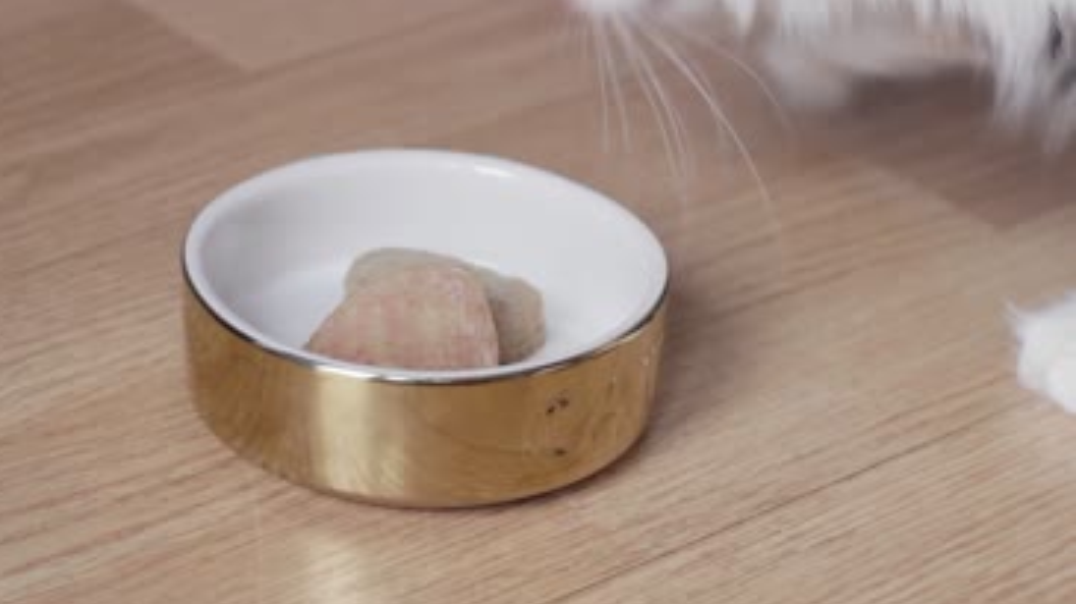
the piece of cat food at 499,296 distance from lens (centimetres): 94.7
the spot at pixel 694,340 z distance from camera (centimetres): 99.7
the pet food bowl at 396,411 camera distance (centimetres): 88.1
